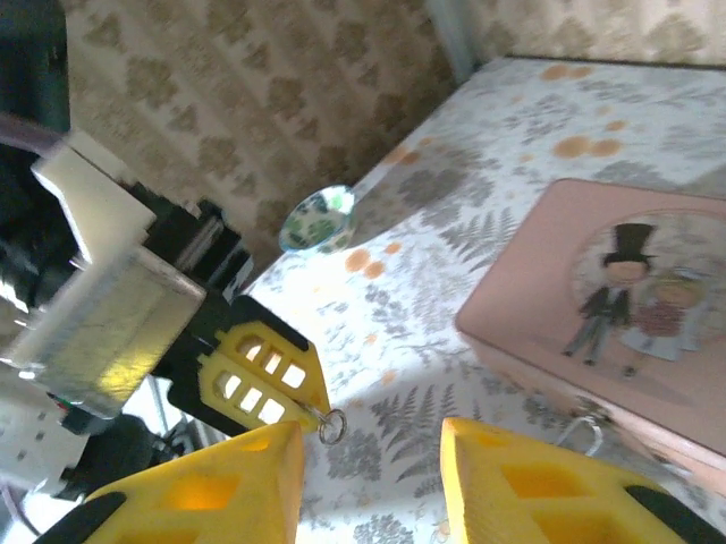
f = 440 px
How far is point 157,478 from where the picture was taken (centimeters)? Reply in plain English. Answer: The picture puts point 157,478 at a depth of 6.8 centimeters.
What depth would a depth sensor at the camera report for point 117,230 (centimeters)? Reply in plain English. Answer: The picture puts point 117,230 at a depth of 11.4 centimeters.
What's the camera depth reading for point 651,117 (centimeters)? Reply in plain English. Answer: The picture puts point 651,117 at a depth of 50.6 centimeters.
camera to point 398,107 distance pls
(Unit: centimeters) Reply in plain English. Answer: Point 398,107 sits 80.8 centimeters from the camera.
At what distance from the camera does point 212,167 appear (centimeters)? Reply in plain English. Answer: Seen from the camera, point 212,167 lies at a depth of 68.4 centimeters.
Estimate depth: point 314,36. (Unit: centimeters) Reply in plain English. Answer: The depth at point 314,36 is 68.2 centimeters.
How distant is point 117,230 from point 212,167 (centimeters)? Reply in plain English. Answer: Going straight from point 212,167 to point 117,230 covers 61.5 centimeters.
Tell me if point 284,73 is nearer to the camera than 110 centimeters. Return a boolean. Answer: True
